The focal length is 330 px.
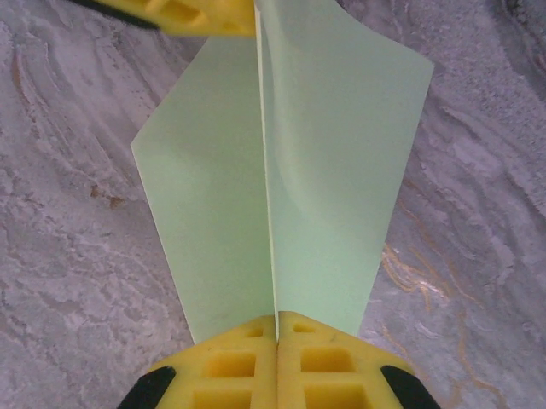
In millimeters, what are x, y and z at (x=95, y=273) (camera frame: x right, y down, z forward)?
(-55, 21, 102)

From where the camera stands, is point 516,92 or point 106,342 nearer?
point 106,342

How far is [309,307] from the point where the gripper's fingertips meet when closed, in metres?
0.02

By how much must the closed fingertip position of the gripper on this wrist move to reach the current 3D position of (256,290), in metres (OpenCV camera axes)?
(-0.007, -0.007, 0.016)

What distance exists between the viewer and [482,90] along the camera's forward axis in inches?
6.42

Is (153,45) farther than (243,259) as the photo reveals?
Yes

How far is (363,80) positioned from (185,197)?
9.5 cm

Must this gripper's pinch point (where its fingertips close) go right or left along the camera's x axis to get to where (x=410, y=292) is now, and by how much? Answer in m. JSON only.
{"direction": "right", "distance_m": 0.047}

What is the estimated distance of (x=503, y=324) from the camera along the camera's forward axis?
119 millimetres

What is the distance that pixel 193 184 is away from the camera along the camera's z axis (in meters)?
0.12

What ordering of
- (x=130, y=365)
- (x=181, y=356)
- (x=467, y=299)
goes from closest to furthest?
(x=181, y=356)
(x=130, y=365)
(x=467, y=299)

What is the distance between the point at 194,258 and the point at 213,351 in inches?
1.68

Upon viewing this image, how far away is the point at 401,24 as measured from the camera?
0.561 feet

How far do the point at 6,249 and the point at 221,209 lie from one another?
6.6 centimetres

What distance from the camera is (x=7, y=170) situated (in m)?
0.11

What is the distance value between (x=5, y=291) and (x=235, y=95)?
0.10 meters

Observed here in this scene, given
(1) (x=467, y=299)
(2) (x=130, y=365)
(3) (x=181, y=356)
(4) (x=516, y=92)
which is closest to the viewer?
(3) (x=181, y=356)

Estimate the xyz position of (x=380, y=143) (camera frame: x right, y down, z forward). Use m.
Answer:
(0.045, -0.026, 0.139)

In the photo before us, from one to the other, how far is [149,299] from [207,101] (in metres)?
0.08

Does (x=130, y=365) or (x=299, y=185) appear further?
(x=299, y=185)

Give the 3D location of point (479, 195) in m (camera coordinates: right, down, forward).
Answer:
(0.086, -0.004, 0.139)

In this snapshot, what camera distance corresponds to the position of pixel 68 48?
0.430ft

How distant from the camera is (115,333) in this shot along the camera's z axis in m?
0.10

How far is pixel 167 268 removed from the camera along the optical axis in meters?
0.11

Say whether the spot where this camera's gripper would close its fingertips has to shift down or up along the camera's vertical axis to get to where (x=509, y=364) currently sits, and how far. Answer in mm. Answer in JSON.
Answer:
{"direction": "down", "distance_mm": 20}

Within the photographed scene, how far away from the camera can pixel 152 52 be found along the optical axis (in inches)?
5.40

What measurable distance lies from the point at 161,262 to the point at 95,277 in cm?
2.0
